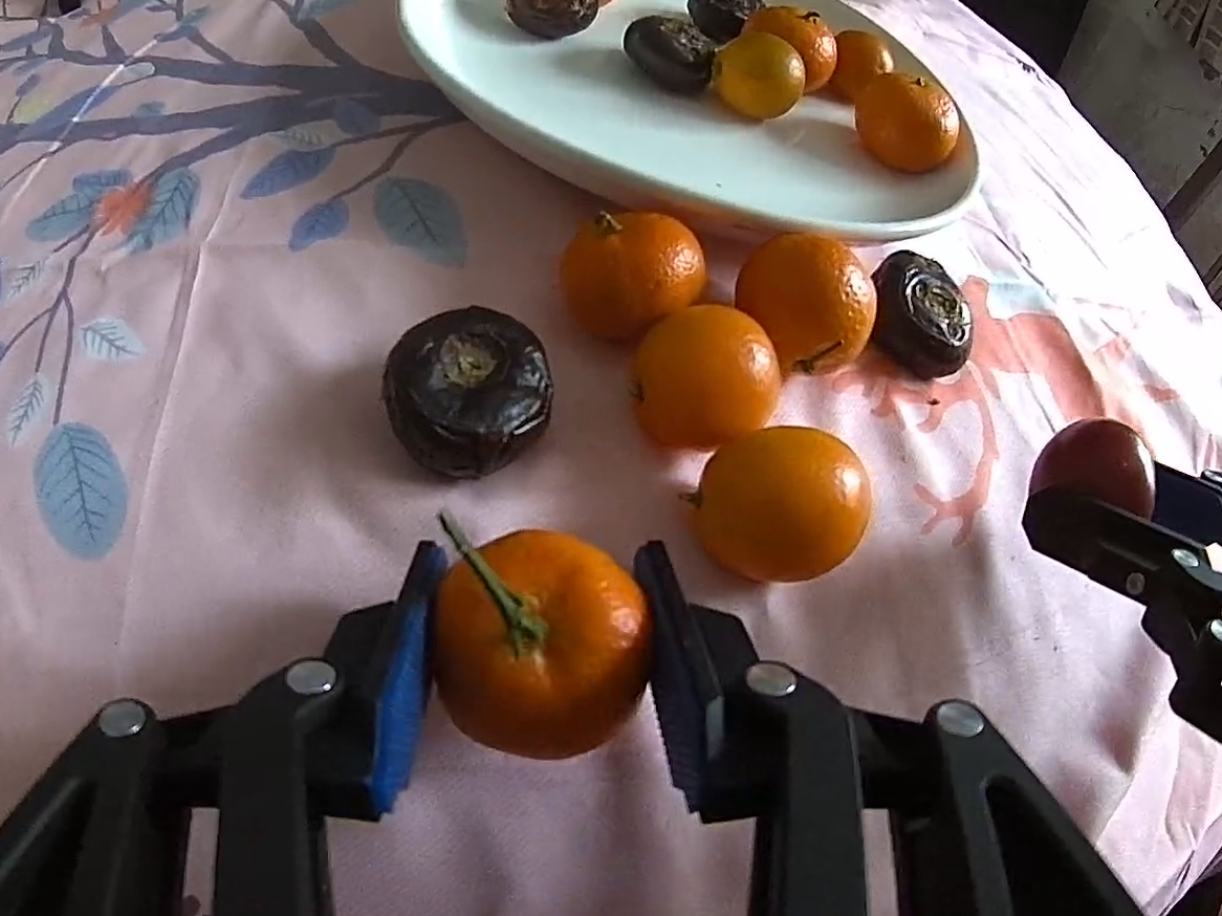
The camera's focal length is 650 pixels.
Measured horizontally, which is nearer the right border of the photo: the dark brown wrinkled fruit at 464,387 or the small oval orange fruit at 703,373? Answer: the small oval orange fruit
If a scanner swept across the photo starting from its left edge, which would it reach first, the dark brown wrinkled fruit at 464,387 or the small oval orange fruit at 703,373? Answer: the dark brown wrinkled fruit
